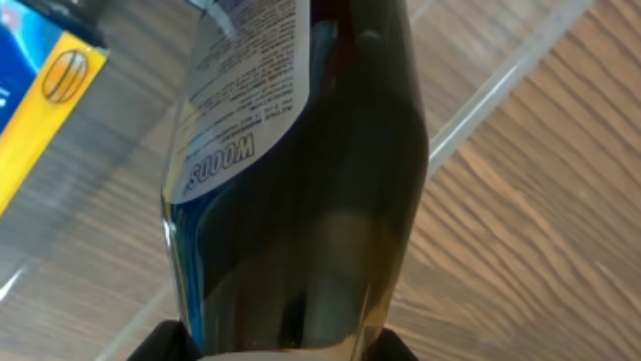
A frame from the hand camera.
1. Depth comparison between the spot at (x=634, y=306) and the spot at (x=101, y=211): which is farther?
The farther one is the spot at (x=634, y=306).
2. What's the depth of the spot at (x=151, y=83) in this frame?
18.4 cm.
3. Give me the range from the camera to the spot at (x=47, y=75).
Estimated at 13.9 cm.
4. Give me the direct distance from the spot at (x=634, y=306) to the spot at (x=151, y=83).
About 35.5 cm, straight-line.
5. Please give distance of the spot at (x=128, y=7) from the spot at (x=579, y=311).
I get 32.4 cm.
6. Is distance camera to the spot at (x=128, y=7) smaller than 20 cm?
yep
